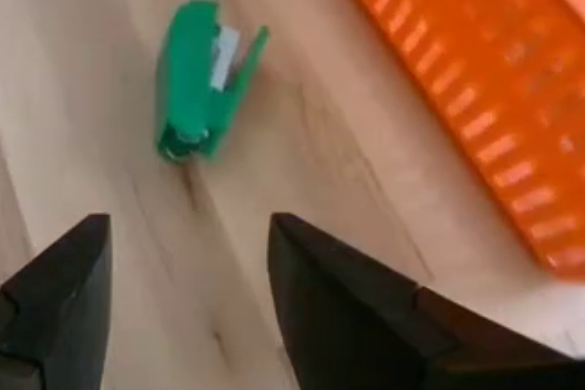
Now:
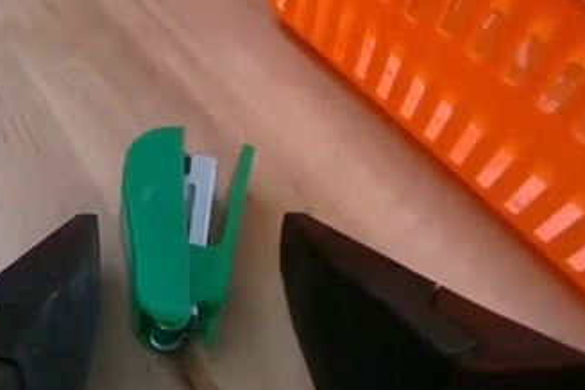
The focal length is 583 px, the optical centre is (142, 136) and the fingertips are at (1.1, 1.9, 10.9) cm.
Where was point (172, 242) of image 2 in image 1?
[199, 83]
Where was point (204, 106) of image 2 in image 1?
out of view
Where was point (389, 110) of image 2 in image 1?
[381, 22]
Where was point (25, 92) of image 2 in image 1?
out of view
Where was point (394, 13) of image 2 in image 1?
out of view
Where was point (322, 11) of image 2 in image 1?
out of view
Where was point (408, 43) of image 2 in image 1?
out of view
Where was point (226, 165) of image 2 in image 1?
[246, 39]
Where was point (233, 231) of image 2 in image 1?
[243, 88]
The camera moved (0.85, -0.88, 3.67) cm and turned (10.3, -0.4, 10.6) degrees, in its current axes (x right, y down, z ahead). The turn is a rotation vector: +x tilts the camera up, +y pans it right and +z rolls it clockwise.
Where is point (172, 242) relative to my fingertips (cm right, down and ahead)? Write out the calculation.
Same point in image 1: (199, 83)
Lens distortion: small
Without the rotation = (199, 83) rotated by (-10.3, 0.4, -10.6) degrees = (202, 178)
Parallax in y = 178 − 242 = -64 px
Pixels from centre = 178 − 136 = 42 px
Depth = (focal length × move down − pixels from centre × move ahead) ÷ parallax = (583 × (-0.88) − 42 × 3.67) ÷ (-64) = (-513.04 − 154.14) ÷ (-64) = -667.18 ÷ (-64) = 10.4 cm
Right of the camera = (x − centre x) × depth ÷ focal length = (172 − 142) × 10.4 ÷ 583 = 0.5 cm
Down from the camera = (y − centre y) × depth ÷ focal length = (242 − 136) × 10.4 ÷ 583 = 1.9 cm
Offset = (right, down, depth) − fingertips = (0.5, 1.9, 10.4) − (1.1, 1.9, 10.9) = (-0.6, 0.0, -0.5) cm
Between the fingers? yes
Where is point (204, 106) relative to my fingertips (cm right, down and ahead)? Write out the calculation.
Same point in image 1: out of view, so can't triangulate
Depth by eye ≈ 13.9 cm
Right of the camera = (x − centre x) × depth ÷ focal length = (204 − 142) × 13.9 ÷ 583 = 1.5 cm
Down from the camera = (y − centre y) × depth ÷ focal length = (106 − 136) × 13.9 ÷ 583 = -0.7 cm
Offset = (right, down, depth) − fingertips = (1.5, -0.7, 13.9) − (1.1, 1.9, 10.9) = (0.4, -2.6, 3.0) cm
Between the fingers? no
